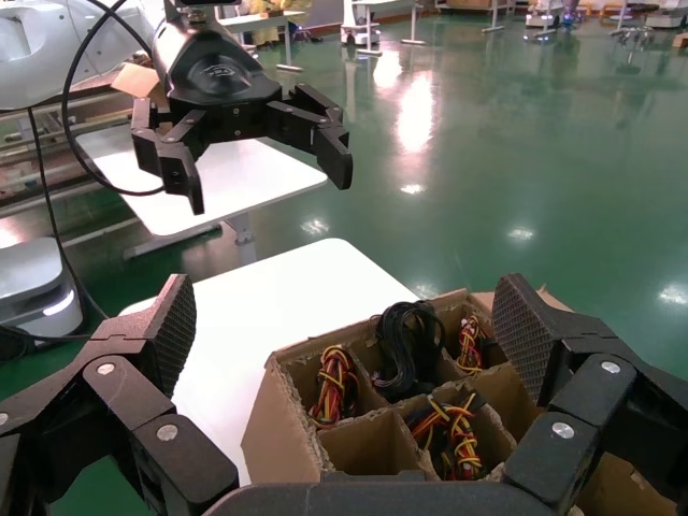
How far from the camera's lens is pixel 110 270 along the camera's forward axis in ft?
7.026

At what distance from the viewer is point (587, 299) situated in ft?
6.384

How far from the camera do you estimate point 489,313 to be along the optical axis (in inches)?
21.73

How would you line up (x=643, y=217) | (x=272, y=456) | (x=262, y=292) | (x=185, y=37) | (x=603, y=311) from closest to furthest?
(x=185, y=37) < (x=272, y=456) < (x=262, y=292) < (x=603, y=311) < (x=643, y=217)

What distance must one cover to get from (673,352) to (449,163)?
1.718 metres

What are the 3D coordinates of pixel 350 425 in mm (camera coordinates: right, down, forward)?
(6, 156, 436)

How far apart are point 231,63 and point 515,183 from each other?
2712 millimetres

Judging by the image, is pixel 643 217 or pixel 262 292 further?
pixel 643 217

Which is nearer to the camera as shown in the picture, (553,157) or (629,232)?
(629,232)

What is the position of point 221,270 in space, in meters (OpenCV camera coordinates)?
(-0.571, 0.058, 2.155)

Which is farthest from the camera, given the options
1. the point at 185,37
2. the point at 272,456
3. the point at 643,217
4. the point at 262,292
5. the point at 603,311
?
the point at 643,217

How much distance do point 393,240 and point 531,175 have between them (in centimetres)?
110.8

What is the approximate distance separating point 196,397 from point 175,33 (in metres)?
0.579

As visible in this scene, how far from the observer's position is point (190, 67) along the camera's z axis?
0.332 meters

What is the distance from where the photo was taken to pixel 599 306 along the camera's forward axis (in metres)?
1.911

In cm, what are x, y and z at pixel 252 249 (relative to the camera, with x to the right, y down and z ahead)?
(-30.8, -2.7, 155.0)

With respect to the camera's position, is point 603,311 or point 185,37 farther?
point 603,311

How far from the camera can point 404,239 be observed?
7.730ft

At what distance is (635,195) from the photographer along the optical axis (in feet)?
8.710

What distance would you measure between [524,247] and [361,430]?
2.009 meters

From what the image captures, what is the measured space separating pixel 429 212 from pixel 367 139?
3.660 feet

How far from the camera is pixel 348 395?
0.496 m

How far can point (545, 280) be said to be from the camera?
6.746 ft
